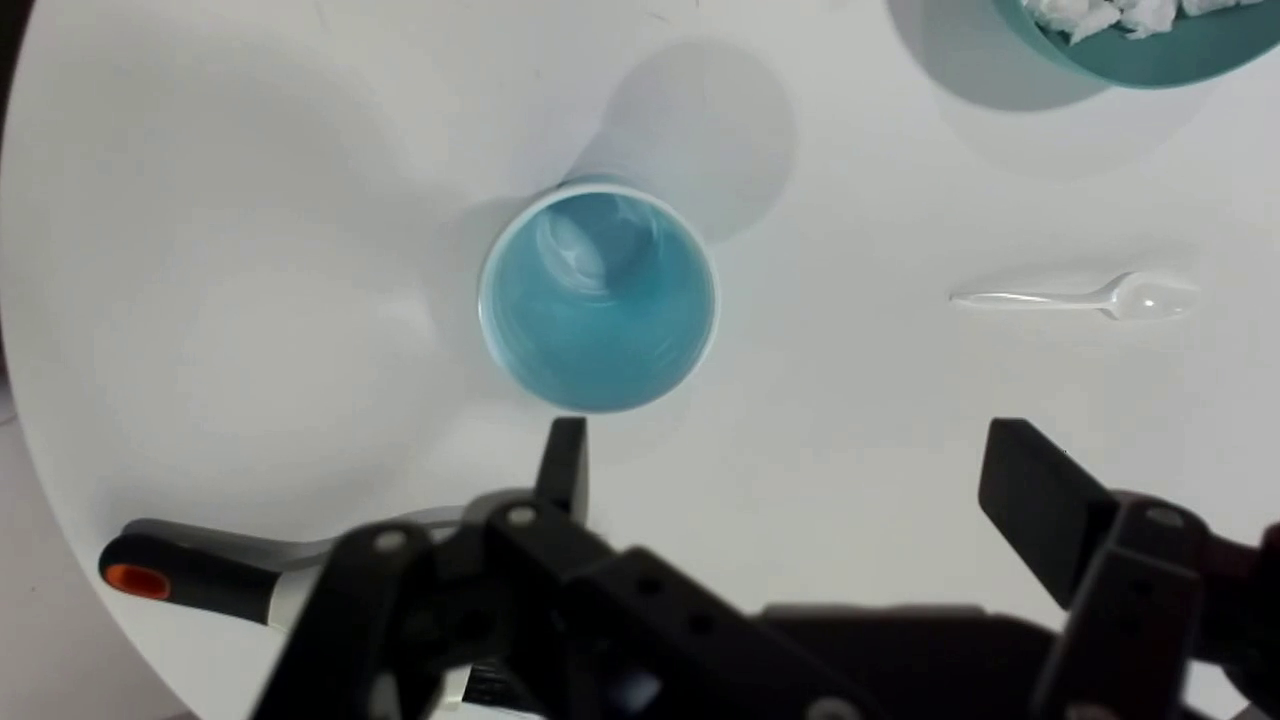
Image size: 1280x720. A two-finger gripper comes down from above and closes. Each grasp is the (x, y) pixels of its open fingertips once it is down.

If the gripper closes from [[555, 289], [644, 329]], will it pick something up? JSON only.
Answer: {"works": false, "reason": "misses"}

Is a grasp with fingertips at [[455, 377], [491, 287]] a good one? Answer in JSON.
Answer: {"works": false, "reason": "finger_hits_object"}

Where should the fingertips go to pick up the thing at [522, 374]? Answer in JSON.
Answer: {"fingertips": [[638, 229], [733, 223]]}

